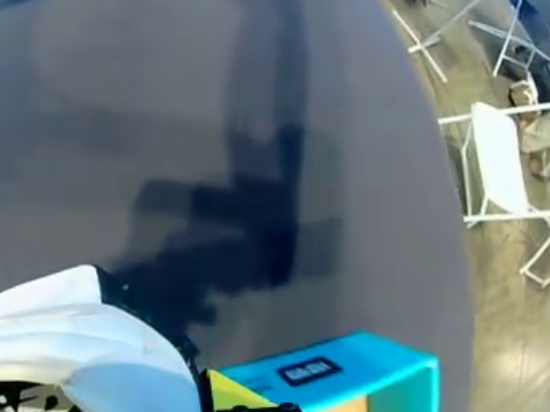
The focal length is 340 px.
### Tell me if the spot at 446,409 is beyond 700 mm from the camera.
Nope.

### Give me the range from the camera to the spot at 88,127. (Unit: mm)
Roughly 350 mm.

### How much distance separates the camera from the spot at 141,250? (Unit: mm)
Roughly 346 mm.

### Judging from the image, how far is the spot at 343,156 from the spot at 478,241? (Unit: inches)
roughly 58.6 in

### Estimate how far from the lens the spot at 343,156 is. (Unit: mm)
I'd estimate 440 mm.

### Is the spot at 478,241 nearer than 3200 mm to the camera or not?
Yep.

